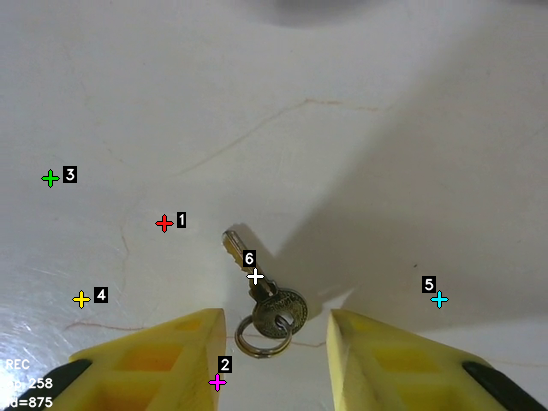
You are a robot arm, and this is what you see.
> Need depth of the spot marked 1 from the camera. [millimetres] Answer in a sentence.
The distance from the camera to the spot marked 1 comes out to 93 mm.
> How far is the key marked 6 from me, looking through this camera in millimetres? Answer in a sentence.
The camera is separated from the key marked 6 by 93 mm.
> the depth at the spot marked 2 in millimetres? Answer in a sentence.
The distance between the lens and the spot marked 2 is 85 mm.
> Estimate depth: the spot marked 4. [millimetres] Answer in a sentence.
The spot marked 4 lies at roughly 105 mm from the camera.
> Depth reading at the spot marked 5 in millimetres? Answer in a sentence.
The spot marked 5 has a depth from the camera of 89 mm.
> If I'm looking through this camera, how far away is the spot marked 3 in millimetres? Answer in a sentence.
The distance from the camera to the spot marked 3 comes out to 94 mm.
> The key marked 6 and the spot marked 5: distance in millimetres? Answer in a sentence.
In the real scene, the key marked 6 and the spot marked 5 are separated by 49 mm, point to point.
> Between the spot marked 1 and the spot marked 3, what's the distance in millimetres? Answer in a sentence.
In the real scene, the spot marked 1 and the spot marked 3 are separated by 35 mm, point to point.
